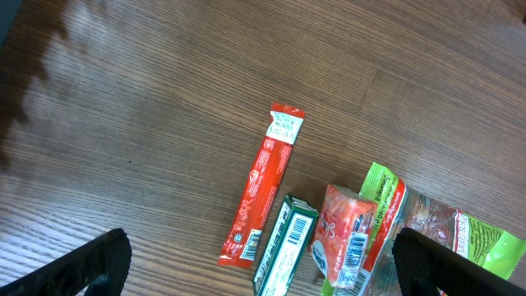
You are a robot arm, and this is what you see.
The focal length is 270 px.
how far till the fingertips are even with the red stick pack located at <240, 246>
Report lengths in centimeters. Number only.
10.7
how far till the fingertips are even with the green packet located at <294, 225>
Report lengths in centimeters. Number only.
10.1
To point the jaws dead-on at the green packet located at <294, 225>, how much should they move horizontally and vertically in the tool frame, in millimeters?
right 27; down 84
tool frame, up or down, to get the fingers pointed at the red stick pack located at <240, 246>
down
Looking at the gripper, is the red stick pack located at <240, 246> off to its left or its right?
left
